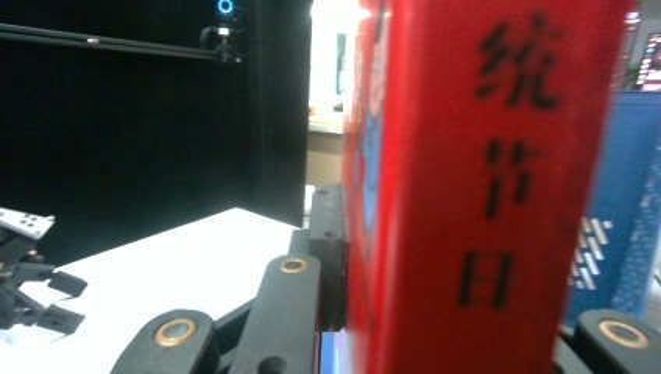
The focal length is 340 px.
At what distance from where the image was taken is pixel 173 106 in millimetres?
1373

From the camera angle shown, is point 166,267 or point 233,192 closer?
point 166,267

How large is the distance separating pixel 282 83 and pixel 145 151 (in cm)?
66.8

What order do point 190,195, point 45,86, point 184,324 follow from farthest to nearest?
point 190,195, point 45,86, point 184,324

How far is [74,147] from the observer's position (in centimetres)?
111.8

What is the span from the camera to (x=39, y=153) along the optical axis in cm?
105.0

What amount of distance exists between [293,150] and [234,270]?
3.910ft

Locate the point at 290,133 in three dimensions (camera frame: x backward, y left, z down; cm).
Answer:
(-164.8, 19.0, -26.3)

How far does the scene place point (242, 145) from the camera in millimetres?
1677

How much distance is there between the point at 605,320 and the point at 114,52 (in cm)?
145.8

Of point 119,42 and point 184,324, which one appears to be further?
point 119,42

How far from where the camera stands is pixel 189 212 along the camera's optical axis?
150.4cm

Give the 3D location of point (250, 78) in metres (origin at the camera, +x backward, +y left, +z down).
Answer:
(-1.591, 0.375, -0.512)

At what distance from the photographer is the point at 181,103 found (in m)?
1.40

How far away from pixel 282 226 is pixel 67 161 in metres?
0.90

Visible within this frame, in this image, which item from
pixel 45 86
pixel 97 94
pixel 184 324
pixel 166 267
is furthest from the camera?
pixel 97 94

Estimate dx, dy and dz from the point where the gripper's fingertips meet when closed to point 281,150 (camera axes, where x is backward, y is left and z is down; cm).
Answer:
(-154.4, 24.6, -18.8)

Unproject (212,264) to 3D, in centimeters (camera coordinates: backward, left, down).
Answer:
(-53.3, 18.5, 12.1)

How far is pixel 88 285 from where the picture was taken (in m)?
0.46

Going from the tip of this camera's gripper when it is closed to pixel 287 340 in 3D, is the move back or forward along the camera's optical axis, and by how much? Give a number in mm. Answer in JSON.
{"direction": "back", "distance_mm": 54}

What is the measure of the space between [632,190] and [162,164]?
1.43m

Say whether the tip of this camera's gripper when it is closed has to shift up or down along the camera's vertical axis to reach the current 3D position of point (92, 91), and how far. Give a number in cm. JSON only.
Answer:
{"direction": "up", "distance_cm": 33.3}

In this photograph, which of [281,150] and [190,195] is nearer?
[190,195]

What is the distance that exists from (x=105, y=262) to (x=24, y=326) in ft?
0.48

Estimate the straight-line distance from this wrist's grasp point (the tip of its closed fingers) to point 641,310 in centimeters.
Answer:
28.6

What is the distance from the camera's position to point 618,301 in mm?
344

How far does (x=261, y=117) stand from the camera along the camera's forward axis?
62.92 inches
